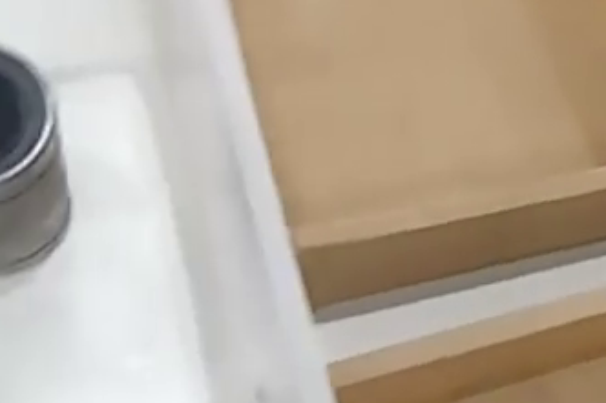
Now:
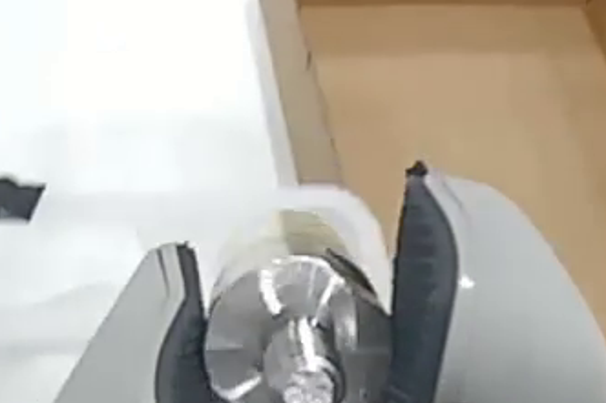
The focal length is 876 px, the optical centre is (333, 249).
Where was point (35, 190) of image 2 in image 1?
out of view
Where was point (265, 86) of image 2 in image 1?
out of view
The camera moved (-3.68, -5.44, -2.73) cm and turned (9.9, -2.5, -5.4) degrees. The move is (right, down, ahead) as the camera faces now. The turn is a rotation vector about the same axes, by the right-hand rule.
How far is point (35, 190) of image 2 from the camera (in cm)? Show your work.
Match in image 1: out of view, so can't triangulate
Depth by eye ≈ 28.5 cm
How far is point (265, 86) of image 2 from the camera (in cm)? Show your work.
Match in image 1: out of view, so can't triangulate
Depth by eye ≈ 45.9 cm
